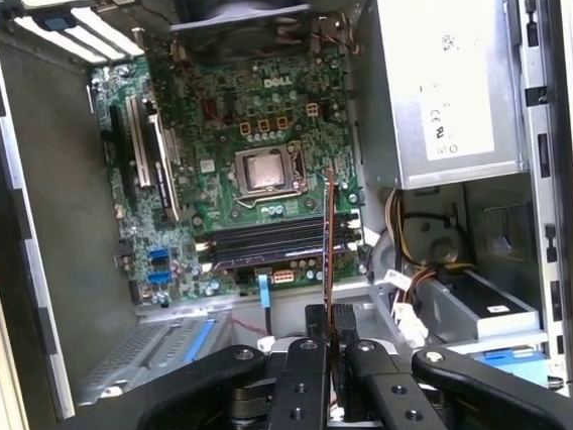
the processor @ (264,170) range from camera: 391 mm.
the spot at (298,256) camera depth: 380 mm.
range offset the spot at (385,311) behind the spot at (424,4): 92 mm.
